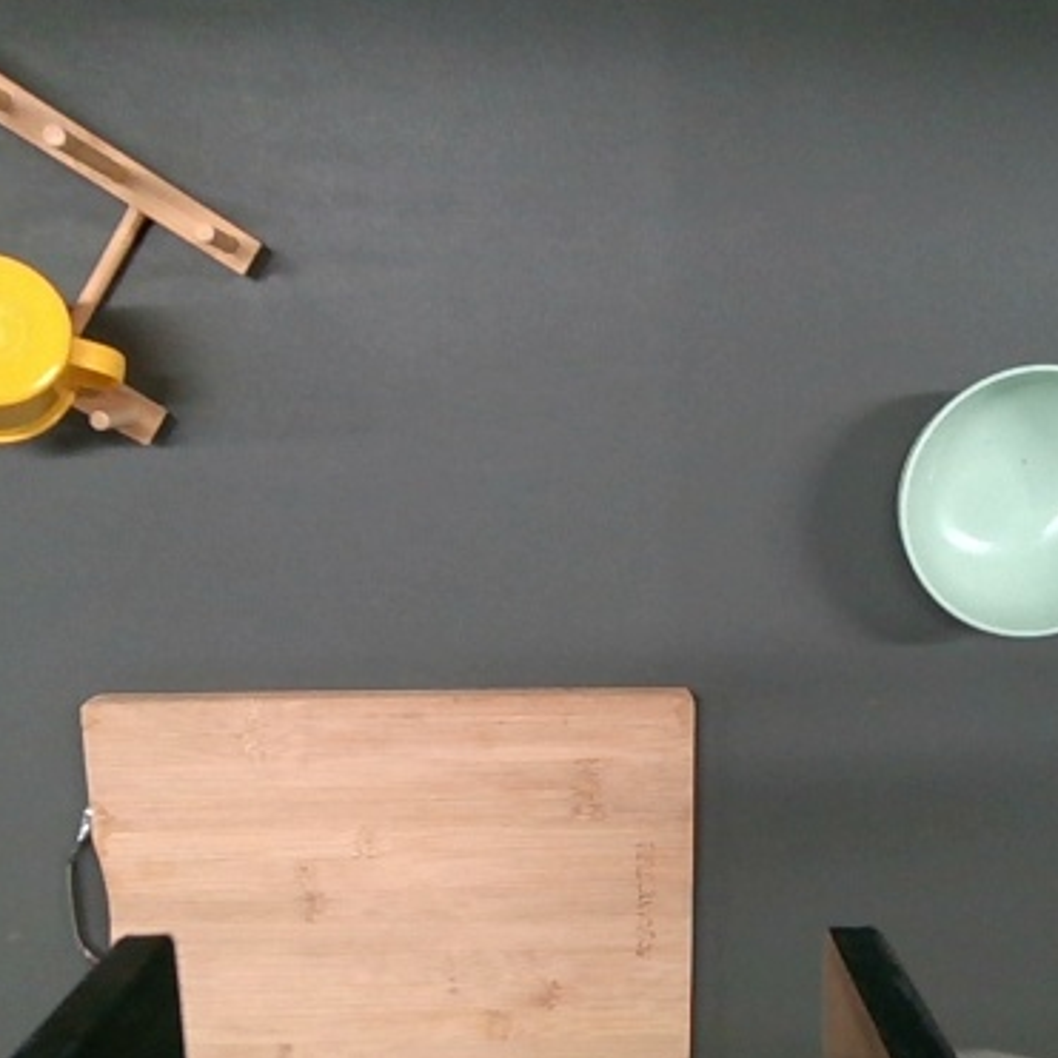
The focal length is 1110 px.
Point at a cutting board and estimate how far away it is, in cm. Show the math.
Position in the image: (426, 894)
Edges: (108, 897), (690, 890)
Size in the image = √((690 - 108)² + (897 - 890)²) = 582 px
Real size ≈ 32.3 cm
Distance = focal length × real size / size in the image = 1110 × 32.3 / 582 = 61.6 cm
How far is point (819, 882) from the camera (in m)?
0.63
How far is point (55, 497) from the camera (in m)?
0.58
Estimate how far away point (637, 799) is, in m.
0.60
